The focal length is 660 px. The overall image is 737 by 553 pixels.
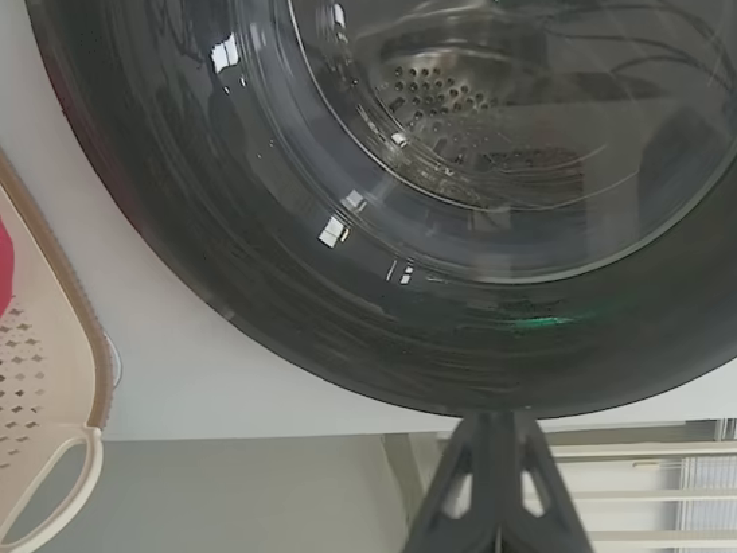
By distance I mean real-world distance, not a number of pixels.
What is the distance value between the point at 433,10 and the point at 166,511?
0.672 meters

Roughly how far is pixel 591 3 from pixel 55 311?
0.432 meters

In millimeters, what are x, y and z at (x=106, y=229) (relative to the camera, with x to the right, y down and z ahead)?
(-178, -30, 508)

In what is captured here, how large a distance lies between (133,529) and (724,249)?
27.47 inches

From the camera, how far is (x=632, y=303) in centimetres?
40.5

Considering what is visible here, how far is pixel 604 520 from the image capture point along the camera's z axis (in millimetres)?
1862

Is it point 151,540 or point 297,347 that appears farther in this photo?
point 151,540

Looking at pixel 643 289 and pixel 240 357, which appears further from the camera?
pixel 240 357

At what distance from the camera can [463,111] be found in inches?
17.78

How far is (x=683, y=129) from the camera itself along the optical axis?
389 mm

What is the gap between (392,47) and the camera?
0.448 meters

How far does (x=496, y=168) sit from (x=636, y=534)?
1.807 m

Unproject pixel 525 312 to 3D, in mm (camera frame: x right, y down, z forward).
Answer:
(106, 25, 431)

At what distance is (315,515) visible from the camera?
125.3cm

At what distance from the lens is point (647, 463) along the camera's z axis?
1.744 meters

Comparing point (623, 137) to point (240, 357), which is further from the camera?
point (240, 357)

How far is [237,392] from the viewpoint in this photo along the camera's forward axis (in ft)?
1.859
